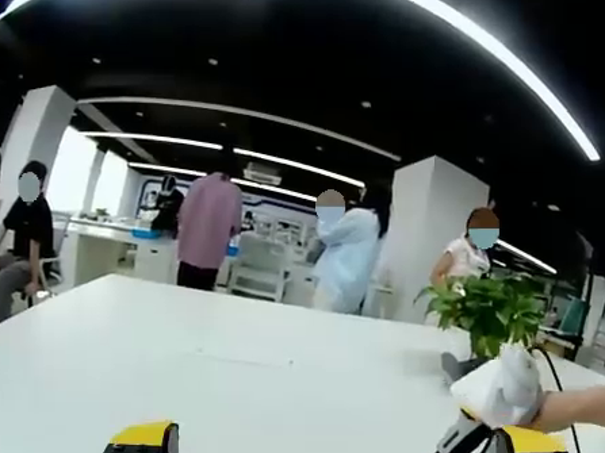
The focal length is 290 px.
Give me the range from the camera to the potted plant at (489, 317). In centimeters, please. Use a full sentence. -> The distance between the camera and the potted plant at (489, 317) comes out to 58.2 centimeters.
Depth of the white table at (232, 398) from the viewer? In centimeters, please. Use a full sentence. -> The image puts the white table at (232, 398) at a depth of 38.4 centimeters.
Give the depth of the spot at pixel (133, 388) relative to the camera. In centimeters, please. Use a full sentence. -> The range from the camera to the spot at pixel (133, 388) is 32.7 centimeters.
